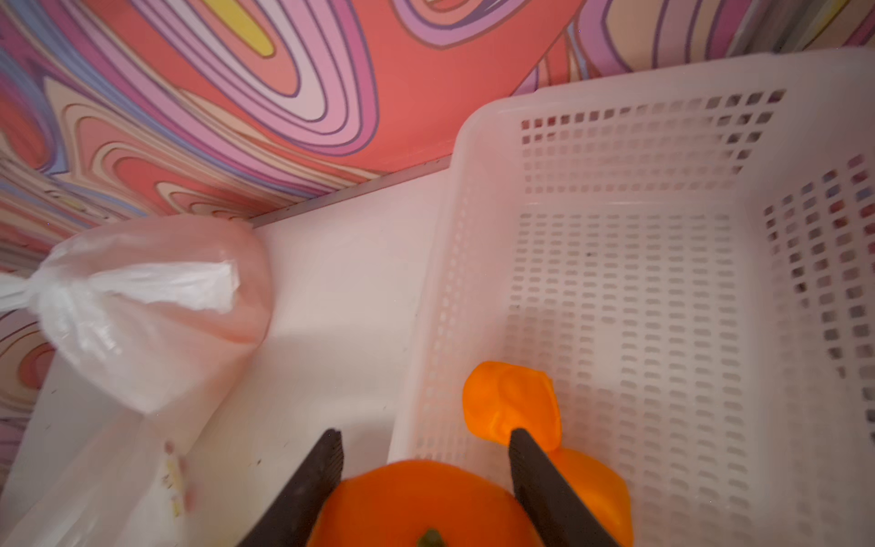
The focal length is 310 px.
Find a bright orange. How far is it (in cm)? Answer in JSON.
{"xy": [508, 397], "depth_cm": 22.0}
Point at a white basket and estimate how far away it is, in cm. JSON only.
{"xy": [654, 272], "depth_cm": 27.0}
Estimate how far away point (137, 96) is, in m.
0.359
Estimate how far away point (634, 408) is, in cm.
24.4
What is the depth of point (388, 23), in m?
0.296
